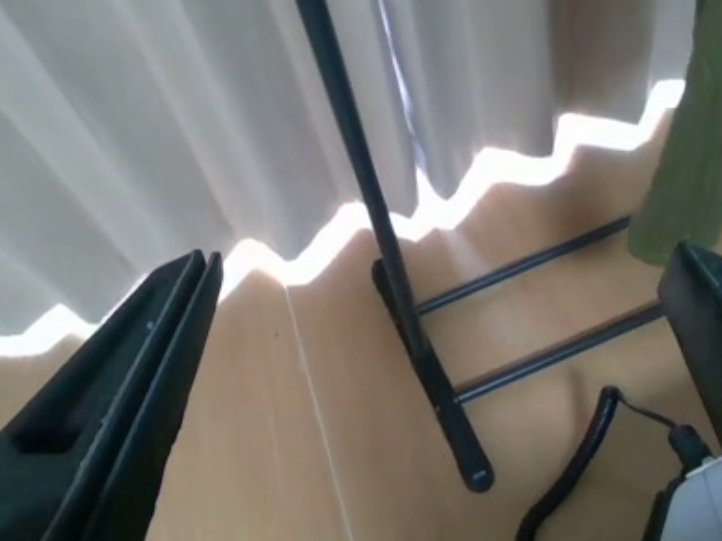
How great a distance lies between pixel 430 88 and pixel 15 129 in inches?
19.07

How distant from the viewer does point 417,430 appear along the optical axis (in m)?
0.765

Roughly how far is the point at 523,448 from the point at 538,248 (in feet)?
0.969

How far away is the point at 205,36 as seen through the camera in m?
0.673

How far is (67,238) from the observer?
2.749 feet

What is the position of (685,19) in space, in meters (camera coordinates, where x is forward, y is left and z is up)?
(0.819, -0.449, 0.347)

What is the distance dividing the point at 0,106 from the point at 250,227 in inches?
13.08

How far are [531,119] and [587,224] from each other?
0.171 meters

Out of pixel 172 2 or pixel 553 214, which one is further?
pixel 553 214

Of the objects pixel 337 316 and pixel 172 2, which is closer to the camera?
pixel 172 2

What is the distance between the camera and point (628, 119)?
917mm

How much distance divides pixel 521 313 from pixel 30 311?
0.705 m

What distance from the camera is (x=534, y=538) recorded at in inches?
26.02

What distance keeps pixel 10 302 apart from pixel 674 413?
35.56 inches

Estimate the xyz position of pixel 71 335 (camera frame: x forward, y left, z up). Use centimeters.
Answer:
(97.4, 45.1, -10.3)

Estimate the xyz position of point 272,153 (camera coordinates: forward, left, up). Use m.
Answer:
(0.809, 0.113, 0.154)

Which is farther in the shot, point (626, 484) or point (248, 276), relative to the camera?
point (248, 276)

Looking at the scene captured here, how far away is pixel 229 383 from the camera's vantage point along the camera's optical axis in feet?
2.838

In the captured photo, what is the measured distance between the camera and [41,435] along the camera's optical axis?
0.114 m

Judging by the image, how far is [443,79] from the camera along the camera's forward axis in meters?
0.784

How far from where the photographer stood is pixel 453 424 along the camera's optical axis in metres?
0.748
